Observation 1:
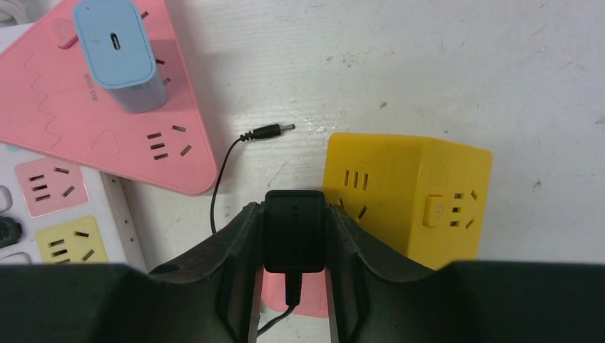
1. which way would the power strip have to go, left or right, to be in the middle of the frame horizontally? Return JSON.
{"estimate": "right"}
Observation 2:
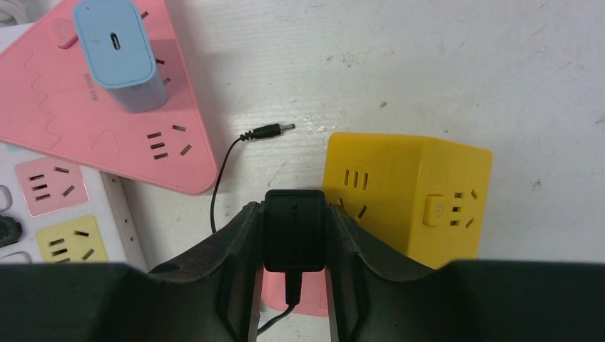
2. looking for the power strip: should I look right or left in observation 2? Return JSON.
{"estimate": "left"}
